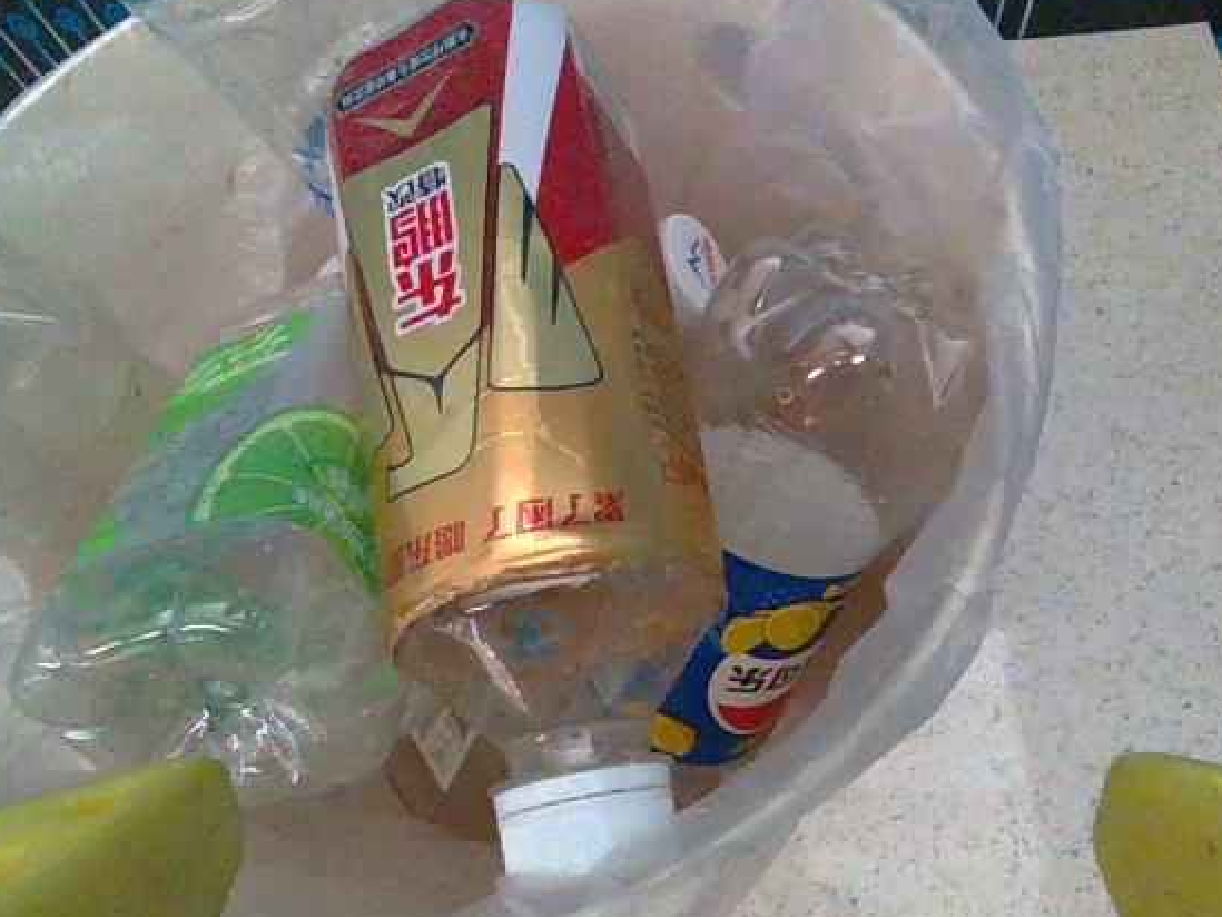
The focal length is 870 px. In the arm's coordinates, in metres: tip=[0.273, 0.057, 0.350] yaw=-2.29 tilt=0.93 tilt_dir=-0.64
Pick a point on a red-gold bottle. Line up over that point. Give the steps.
Red-gold bottle: at (515, 357)
Going straight down, the gripper lands at: (700, 836)
Offset right in the picture ≈ -0.027 m
Offset up in the picture ≈ 0.075 m
Picture right, in the arm's axes = (cos(yaw), sin(yaw)) = (cos(-2.29), sin(-2.29)) = (-0.659, -0.752)
Picture up, in the arm's axes = (-sin(yaw), cos(yaw)) = (0.752, -0.659)
Move = offset right × picture right + offset up × picture up = -0.027 × (-0.659, -0.752) + 0.075 × (0.752, -0.659) = (0.074, -0.029) m
Target = tip + move = (0.273, 0.057) + (0.074, -0.029) = (0.347, 0.028) m
Distance to move = √(0.074² + (-0.029)²) = 0.079 m
Already lined up (within 0.02 m)? 0.079 ≥ 0.02, so no
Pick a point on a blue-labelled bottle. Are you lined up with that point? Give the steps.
Blue-labelled bottle: at (771, 646)
Going straight down, the gripper lands at: (700, 836)
Offset right in the picture ≈ 0.014 m
Offset up in the picture ≈ 0.051 m
Picture right, in the arm's axes = (cos(yaw), sin(yaw)) = (cos(-2.29), sin(-2.29)) = (-0.659, -0.752)
Picture up, in the arm's axes = (-sin(yaw), cos(yaw)) = (0.752, -0.659)
Move = offset right × picture right + offset up × picture up = 0.014 × (-0.659, -0.752) + 0.051 × (0.752, -0.659) = (0.029, -0.044) m
Target = tip + move = (0.273, 0.057) + (0.029, -0.044) = (0.302, 0.013) m
Distance to move = √(0.029² + (-0.044)²) = 0.053 m
Lined up (within 0.02 m)? 0.053 ≥ 0.02, so no
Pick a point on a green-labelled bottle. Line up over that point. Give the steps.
Green-labelled bottle: at (223, 513)
Going straight down, the gripper lands at: (700, 836)
Offset right in the picture ≈ -0.087 m
Offset up in the picture ≈ 0.057 m
Picture right, in the arm's axes = (cos(yaw), sin(yaw)) = (cos(-2.29), sin(-2.29)) = (-0.659, -0.752)
Picture up, in the arm's axes = (-sin(yaw), cos(yaw)) = (0.752, -0.659)
Move = offset right × picture right + offset up × picture up = -0.087 × (-0.659, -0.752) + 0.057 × (0.752, -0.659) = (0.100, 0.028) m
Target = tip + move = (0.273, 0.057) + (0.100, 0.028) = (0.373, 0.085) m
Distance to move = √(0.100² + 0.028²) = 0.104 m
Already lined up (within 0.02 m)? 0.104 ≥ 0.02, so no
